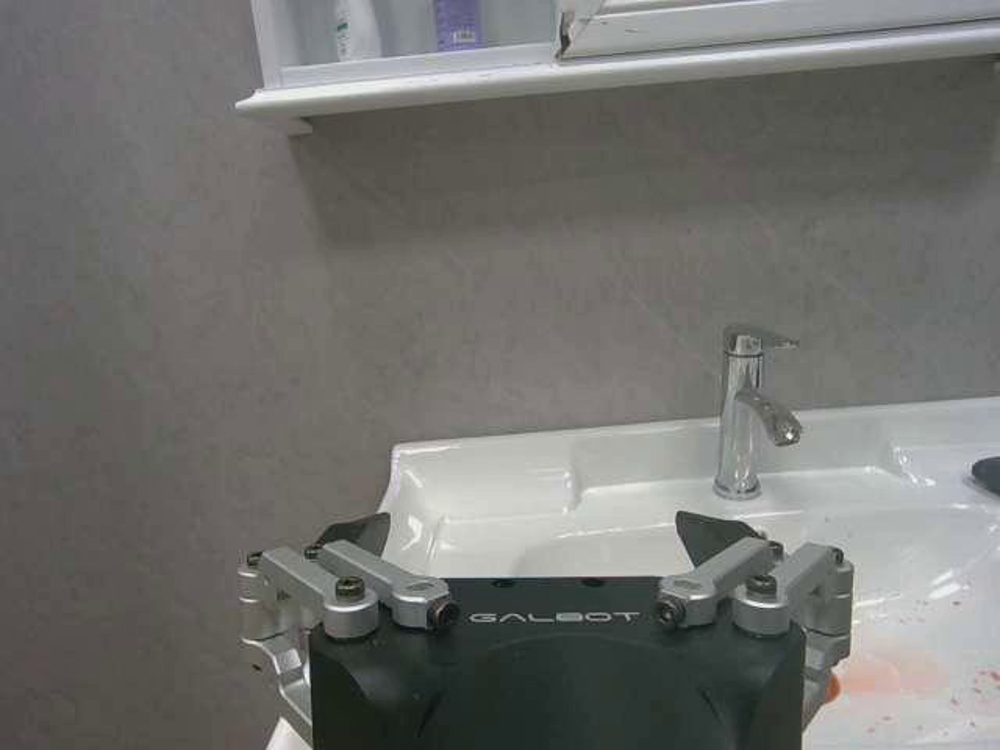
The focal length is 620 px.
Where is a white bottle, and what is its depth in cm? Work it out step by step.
Position in the image: (355, 27)
Endpoints: (334, 31), (376, 28)
Size in pixels = √((376 - 334)² + (31 - 28)²) = 42 px
True size ≈ 4.0 cm
Distance = focal length · true size / size in pixels = 620 · 4.0 / 42 = 59.0 cm
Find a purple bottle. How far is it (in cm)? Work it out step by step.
Position in the image: (460, 30)
Endpoints: (436, 26), (481, 23)
Size in pixels = √((481 - 436)² + (26 - 23)²) = 45 px
True size ≈ 4.3 cm
Distance = focal length · true size / size in pixels = 620 · 4.3 / 45 = 59.2 cm
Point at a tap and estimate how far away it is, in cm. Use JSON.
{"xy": [744, 342], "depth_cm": 62.6}
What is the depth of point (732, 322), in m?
0.713
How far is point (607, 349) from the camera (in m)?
0.722
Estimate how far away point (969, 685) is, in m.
0.531
